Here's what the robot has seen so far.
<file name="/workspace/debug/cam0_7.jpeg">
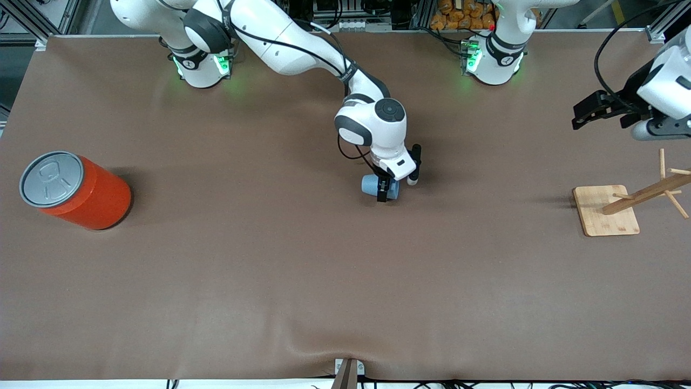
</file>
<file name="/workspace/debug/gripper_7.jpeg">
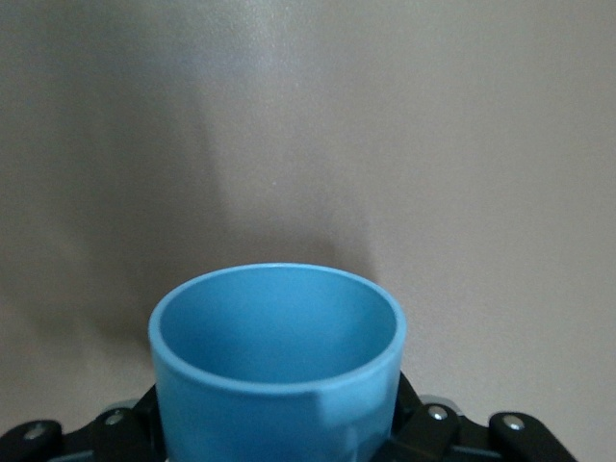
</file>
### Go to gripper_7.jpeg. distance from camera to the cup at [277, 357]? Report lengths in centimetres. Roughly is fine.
About 16 centimetres

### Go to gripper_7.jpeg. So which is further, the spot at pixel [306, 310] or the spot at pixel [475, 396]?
The spot at pixel [475, 396]

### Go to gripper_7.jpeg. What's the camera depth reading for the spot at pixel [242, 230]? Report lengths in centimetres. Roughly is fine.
About 17 centimetres

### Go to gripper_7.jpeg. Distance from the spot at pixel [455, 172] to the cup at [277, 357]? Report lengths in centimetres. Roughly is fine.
About 12 centimetres

